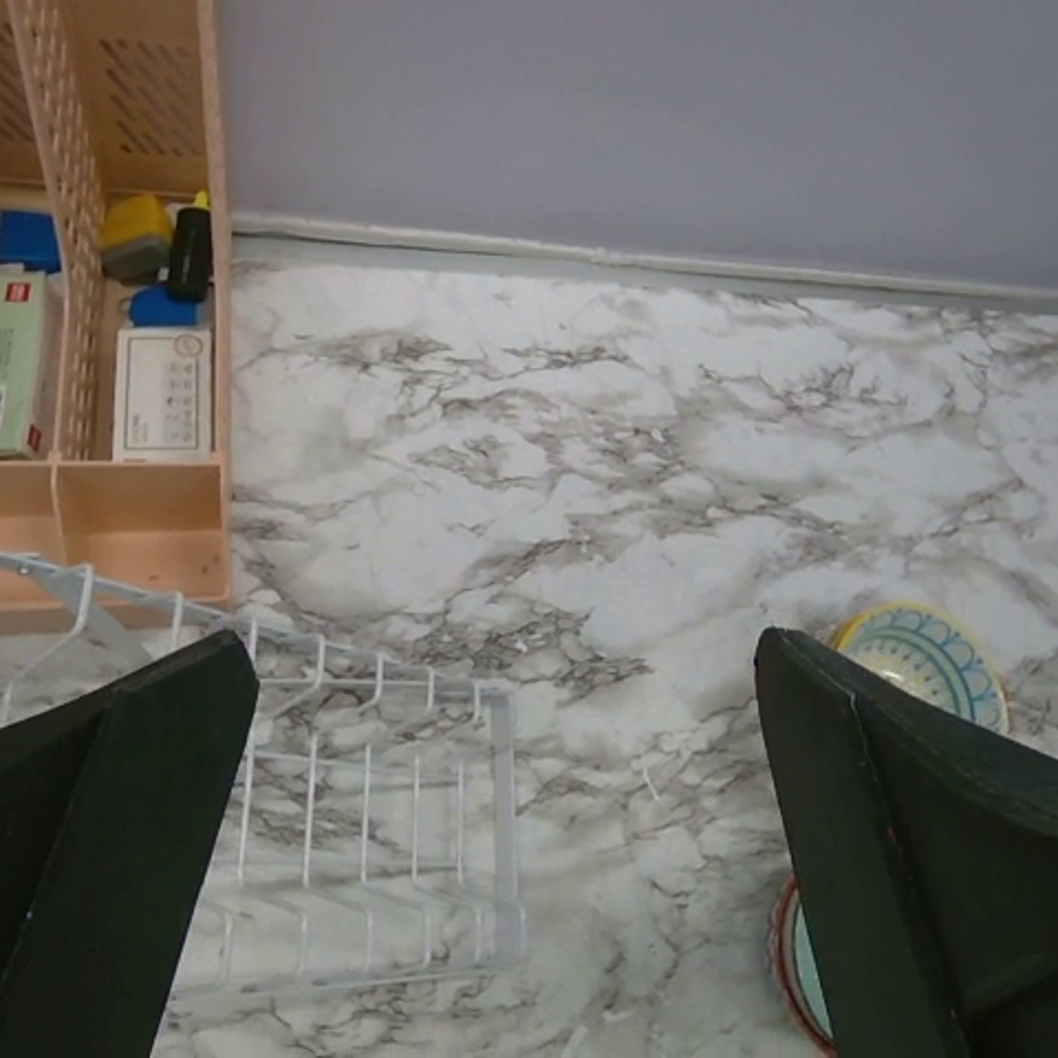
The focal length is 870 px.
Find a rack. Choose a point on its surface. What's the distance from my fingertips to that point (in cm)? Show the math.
Where the fingertips would meet: at (504, 648), depth ≈ 14.9 cm
Rack: at (364, 869), depth ≈ 48.2 cm
Forward = object depth − fingertip depth = 48.2 − 14.9 = 33.3 cm
Right of the fingertips ≈ -9.4 cm
Down from the fingertips ≈ 16.6 cm
Total distance = √(forward² + right² + down²) = √(33.3² + (-9.4)² + 16.6²) = 38.4 cm
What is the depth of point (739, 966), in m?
0.520
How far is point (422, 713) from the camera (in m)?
0.531
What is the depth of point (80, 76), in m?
0.515
